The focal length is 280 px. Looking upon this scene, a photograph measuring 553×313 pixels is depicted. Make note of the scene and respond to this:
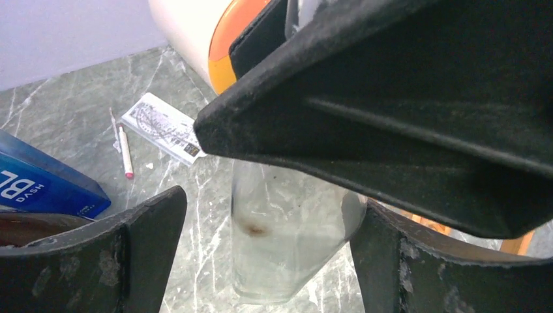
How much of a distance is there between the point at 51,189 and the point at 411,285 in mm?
431

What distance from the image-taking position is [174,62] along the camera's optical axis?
1.986 ft

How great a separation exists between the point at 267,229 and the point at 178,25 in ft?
1.34

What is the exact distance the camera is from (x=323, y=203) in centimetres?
9.9

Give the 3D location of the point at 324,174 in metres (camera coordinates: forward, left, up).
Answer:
(0.072, -0.012, -0.004)

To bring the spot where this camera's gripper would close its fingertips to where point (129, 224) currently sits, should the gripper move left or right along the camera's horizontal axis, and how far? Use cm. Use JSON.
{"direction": "left", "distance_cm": 4.2}

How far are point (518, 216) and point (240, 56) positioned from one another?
8.7cm

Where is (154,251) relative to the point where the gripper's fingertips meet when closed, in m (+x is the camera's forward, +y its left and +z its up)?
(-0.039, 0.041, -0.019)

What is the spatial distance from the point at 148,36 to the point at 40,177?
38.2 centimetres

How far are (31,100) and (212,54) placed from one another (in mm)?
434

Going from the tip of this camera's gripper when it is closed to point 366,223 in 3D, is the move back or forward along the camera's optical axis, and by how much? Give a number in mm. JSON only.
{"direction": "back", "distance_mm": 38}

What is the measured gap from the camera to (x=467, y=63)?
4.6 centimetres

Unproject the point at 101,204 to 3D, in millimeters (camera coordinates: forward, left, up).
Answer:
(466, 291, -77)

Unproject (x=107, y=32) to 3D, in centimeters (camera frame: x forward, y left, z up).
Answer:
(55.0, 33.3, 24.9)

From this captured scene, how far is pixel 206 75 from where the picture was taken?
43.3cm

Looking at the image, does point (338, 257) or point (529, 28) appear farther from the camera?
point (338, 257)

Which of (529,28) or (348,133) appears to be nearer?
(529,28)

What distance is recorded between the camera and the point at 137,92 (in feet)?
1.88

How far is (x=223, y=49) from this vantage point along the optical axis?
390 mm

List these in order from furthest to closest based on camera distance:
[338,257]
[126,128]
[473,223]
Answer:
1. [126,128]
2. [338,257]
3. [473,223]

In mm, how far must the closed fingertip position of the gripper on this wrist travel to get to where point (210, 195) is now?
372

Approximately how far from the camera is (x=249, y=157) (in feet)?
0.25

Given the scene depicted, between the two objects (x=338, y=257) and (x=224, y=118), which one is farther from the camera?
(x=338, y=257)

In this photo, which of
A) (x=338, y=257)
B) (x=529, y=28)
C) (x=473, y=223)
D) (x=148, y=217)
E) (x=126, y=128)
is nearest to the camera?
(x=529, y=28)

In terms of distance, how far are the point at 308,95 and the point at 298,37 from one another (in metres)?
0.01

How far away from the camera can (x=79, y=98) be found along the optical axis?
22.11 inches

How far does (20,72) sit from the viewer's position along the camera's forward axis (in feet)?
1.80
